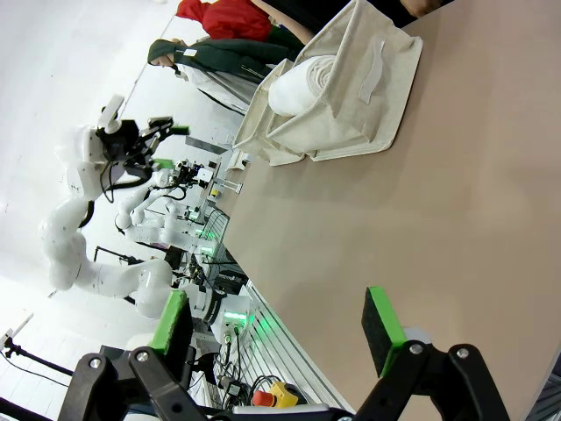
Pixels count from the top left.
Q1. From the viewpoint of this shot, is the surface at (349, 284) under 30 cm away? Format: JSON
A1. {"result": false}

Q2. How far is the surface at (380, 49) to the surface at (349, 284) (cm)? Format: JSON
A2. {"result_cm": 35.2}

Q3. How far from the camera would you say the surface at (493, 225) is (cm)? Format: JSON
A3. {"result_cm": 24.4}

